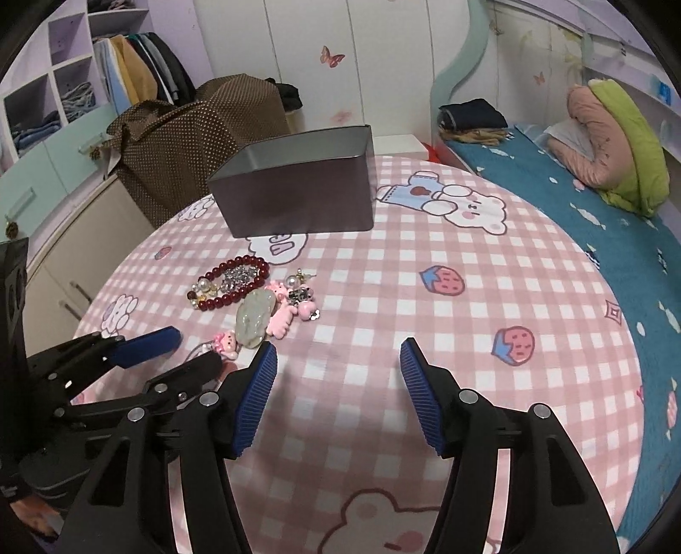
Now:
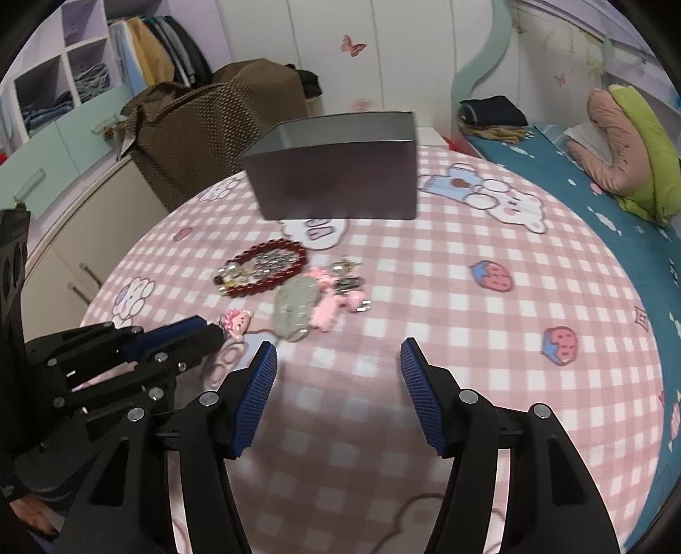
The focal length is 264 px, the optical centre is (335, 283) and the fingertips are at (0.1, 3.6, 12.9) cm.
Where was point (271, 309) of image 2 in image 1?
[234, 319]
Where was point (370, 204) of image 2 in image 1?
[328, 218]
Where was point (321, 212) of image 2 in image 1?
[284, 228]
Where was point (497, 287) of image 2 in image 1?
[447, 291]
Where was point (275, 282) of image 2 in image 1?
[239, 296]
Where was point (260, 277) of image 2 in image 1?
[227, 291]
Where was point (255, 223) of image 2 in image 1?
[225, 241]
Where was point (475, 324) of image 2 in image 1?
[421, 328]
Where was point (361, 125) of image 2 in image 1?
[321, 143]
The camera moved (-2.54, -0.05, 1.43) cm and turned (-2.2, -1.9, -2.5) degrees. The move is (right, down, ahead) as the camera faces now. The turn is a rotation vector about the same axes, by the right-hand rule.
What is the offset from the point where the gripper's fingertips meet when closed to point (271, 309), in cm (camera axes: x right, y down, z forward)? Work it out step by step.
Same point in image 1: (234, 319)
Lens distortion: too large to triangulate
Depth ≈ 17.1 cm
Right of the camera = (x − centre x) × depth ÷ focal length = (271 − 335) × 17.1 ÷ 264 = -4.1 cm
Down from the camera = (y − centre y) × depth ÷ focal length = (309 − 283) × 17.1 ÷ 264 = 1.7 cm
From the fingertips = (right, down, depth) − fingertips = (-4.1, 1.7, 17.1) − (0.1, 3.6, 12.9) = (-4.2, -1.9, 4.2) cm
Is that point where the fingertips would close? no
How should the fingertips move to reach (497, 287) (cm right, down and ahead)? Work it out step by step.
Same point in image 1: (447, 291)
Lens distortion: too large to triangulate
Depth ≈ 15.0 cm
Right of the camera ≈ 10.7 cm
Down from the camera ≈ 0.3 cm
From the fingertips = (right, down, depth) − fingertips = (10.7, 0.3, 15.0) − (0.1, 3.6, 12.9) = (10.6, -3.3, 2.1) cm
Is that point where the fingertips would close? no
